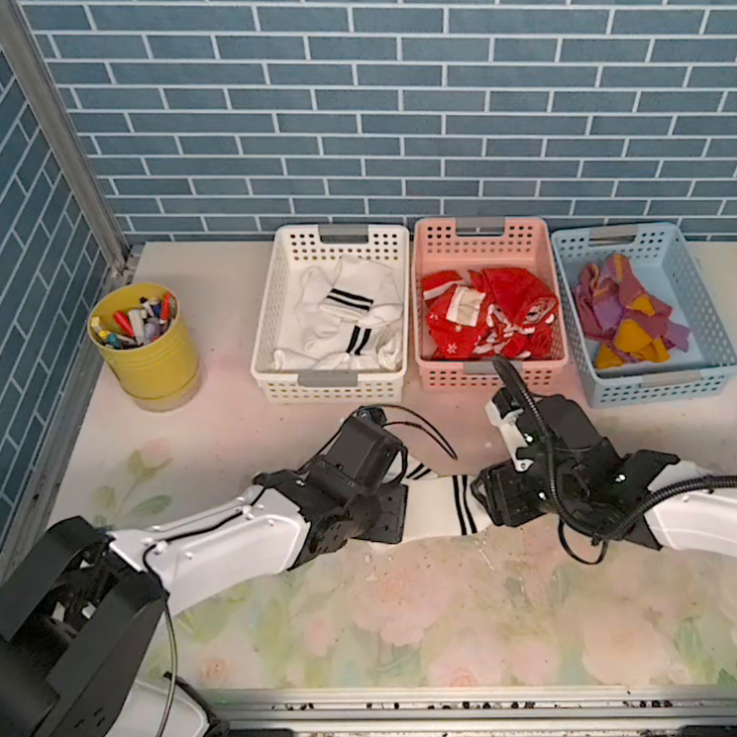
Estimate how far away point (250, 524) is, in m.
0.577
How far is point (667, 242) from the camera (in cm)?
117.9
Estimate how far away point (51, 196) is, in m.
1.074
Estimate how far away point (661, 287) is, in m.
1.187
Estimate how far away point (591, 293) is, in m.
1.058
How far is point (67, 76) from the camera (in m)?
1.016
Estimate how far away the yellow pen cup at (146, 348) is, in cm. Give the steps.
Endpoints: (110, 366), (183, 329)
Physical size ≈ 10.7 cm
Size in the image = √((183 - 110)² + (366 - 329)²) = 82 px
Focal length ≈ 730 px
Distance from the camera = focal length × physical size / size in the image = 730 × 10.7 / 82 = 95.3 cm
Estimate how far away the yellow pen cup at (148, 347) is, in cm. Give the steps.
Endpoints: (118, 286), (179, 408)
Physical size ≈ 18.2 cm
Size in the image = √((179 - 118)² + (408 - 286)²) = 136 px
Distance from the camera = focal length × physical size / size in the image = 730 × 18.2 / 136 = 97.7 cm
